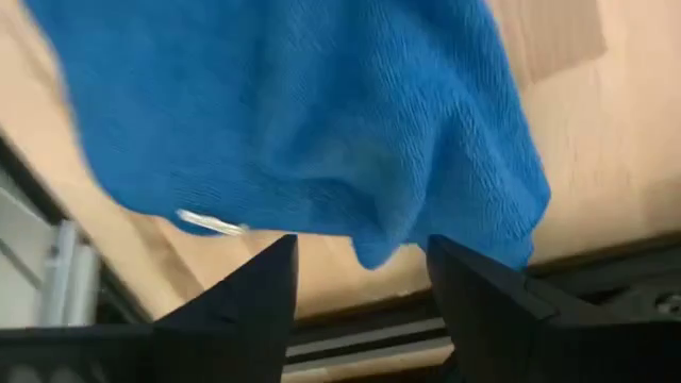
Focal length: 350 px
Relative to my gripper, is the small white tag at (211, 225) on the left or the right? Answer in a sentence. To grasp the small white tag at (211, 225), the jaws have to slide left.
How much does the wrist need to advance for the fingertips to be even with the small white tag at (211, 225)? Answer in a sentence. Counting only the direction the gripper points, the small white tag at (211, 225) is ahead of the jaw tips by 65 millimeters.
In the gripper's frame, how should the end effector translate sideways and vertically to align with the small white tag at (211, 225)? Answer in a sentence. The in-plane displacement from the gripper axis to the small white tag at (211, 225) amounts to 76 millimeters to the left and 24 millimeters down.
